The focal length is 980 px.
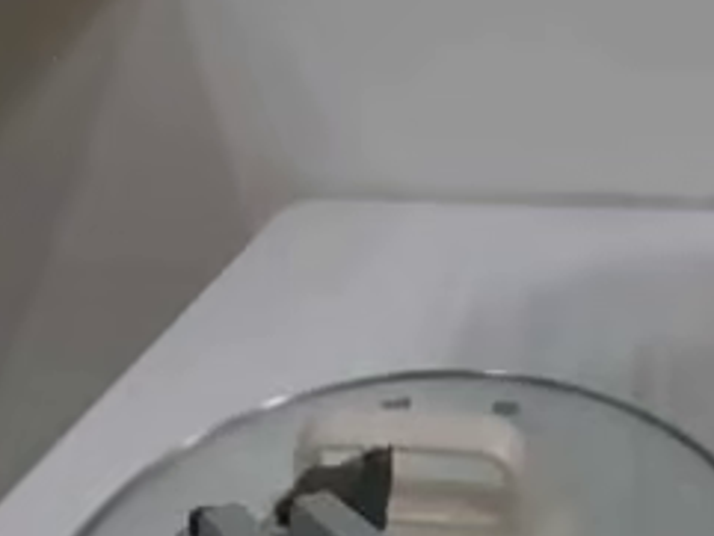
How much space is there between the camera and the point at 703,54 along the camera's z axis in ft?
2.14

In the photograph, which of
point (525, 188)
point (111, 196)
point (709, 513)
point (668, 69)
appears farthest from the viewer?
point (111, 196)

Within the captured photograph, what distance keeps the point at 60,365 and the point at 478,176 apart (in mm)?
428

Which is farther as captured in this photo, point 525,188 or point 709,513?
point 525,188

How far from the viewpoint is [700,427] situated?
1.477 ft

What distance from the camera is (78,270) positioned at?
0.88 metres

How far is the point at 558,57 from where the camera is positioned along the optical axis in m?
0.68

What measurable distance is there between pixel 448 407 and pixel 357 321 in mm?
121

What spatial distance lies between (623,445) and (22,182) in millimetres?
593

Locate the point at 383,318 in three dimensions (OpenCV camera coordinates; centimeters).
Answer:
(1.8, 3.0, 58.7)

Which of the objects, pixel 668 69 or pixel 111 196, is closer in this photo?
pixel 668 69

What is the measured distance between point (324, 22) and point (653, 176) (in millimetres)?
268

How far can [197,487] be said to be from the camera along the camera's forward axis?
45.6 cm

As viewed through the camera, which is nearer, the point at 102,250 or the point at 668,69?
the point at 668,69

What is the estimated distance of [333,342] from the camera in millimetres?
567

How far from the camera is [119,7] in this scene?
0.77 m

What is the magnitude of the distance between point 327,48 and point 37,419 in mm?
463

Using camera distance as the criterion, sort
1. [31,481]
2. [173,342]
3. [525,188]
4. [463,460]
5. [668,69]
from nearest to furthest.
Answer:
[463,460], [31,481], [173,342], [668,69], [525,188]

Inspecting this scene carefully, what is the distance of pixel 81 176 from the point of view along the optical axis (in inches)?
33.05

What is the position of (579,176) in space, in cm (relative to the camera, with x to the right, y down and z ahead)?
(16.8, -6.9, 71.6)

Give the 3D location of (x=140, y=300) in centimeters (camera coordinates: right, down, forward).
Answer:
(-17.8, 2.7, 87.7)

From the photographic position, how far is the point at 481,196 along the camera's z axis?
2.450ft

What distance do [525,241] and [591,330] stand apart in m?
0.13
